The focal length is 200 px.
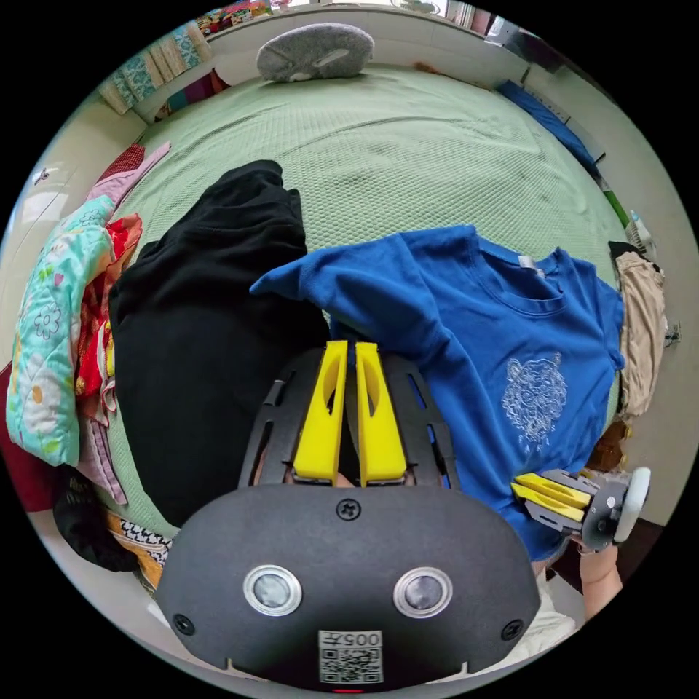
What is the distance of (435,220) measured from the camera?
20.9cm

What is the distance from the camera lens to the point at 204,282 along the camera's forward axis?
0.448ft

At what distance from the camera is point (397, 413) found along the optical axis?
0.080m

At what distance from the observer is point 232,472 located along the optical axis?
142mm

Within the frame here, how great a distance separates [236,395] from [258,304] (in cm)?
7.5

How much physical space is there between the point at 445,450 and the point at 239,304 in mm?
167

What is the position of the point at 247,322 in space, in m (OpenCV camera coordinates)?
(-0.083, -0.025, 0.149)

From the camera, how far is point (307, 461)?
63mm

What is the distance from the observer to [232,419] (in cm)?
14.4

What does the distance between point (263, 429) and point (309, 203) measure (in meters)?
0.250

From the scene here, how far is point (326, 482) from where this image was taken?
60mm

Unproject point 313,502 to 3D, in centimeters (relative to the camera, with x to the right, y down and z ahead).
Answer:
(-1.1, 4.1, 4.7)

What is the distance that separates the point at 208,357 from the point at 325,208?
20.4 cm

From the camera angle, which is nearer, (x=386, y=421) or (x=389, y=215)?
(x=386, y=421)

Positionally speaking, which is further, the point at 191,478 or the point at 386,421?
the point at 191,478

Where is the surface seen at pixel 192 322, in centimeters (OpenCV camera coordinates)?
(-13.7, -2.7, 14.2)

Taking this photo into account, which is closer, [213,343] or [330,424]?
[330,424]

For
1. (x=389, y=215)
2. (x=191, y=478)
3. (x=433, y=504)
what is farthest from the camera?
(x=389, y=215)

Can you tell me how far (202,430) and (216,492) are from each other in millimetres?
64

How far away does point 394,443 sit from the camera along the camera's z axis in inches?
2.75

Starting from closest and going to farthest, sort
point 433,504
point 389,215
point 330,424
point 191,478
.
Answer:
point 433,504 → point 330,424 → point 191,478 → point 389,215

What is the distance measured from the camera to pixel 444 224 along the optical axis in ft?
0.683
